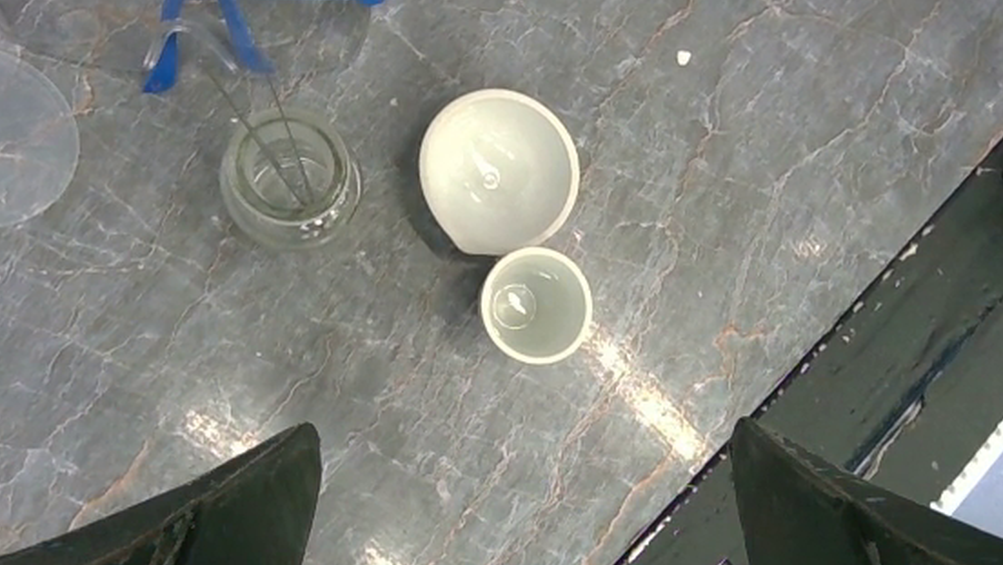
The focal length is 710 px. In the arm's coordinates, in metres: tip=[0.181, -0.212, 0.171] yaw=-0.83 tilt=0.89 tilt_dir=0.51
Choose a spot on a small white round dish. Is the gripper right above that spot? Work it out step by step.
Small white round dish: pixel (496, 157)
Going straight down, the gripper lands at: (430, 389)
Gap right in the picture: about 0.026 m
Gap up in the picture: about 0.095 m
Picture right, in the arm's axes = (cos(yaw), sin(yaw)) = (cos(-0.83), sin(-0.83)) = (0.675, -0.738)
Picture up, in the arm's axes = (-sin(yaw), cos(yaw)) = (0.738, 0.675)
Move = gap right * picture right + gap up * picture up = 0.026 * (0.675, -0.738) + 0.095 * (0.738, 0.675) = (0.088, 0.045) m
Target = tip + move = (0.181, -0.212) + (0.088, 0.045) = (0.269, -0.167) m
Distance to move = sqrt(0.088^2 + 0.045^2) = 0.099 m
Lined up (within 0.02 m)? 0.099 >= 0.02, so no
